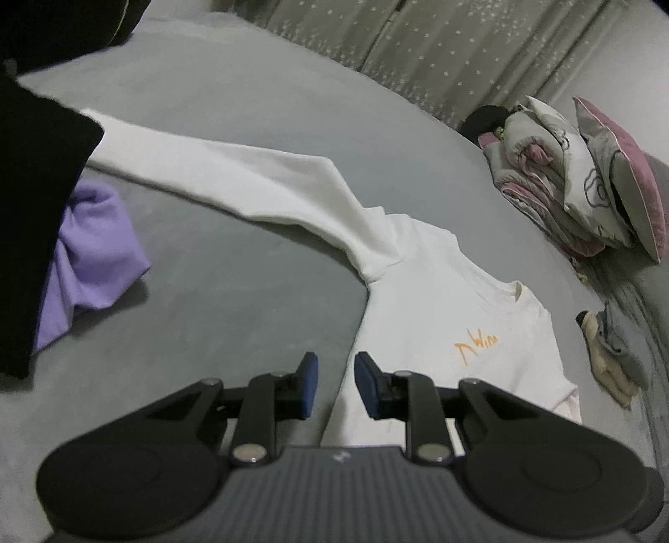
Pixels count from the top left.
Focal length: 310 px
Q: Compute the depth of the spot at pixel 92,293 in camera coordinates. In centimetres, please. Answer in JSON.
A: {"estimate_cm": 13.6}
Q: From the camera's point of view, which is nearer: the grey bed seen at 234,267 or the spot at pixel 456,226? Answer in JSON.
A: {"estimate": "grey bed seen at 234,267"}
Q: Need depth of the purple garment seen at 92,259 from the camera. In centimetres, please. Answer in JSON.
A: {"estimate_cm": 13.6}
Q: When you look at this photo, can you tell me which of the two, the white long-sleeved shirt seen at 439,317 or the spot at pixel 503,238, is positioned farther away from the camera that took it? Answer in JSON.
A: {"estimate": "spot at pixel 503,238"}
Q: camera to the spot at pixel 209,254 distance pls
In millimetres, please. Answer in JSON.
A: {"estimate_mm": 209}
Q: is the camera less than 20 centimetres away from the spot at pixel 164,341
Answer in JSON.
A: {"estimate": true}
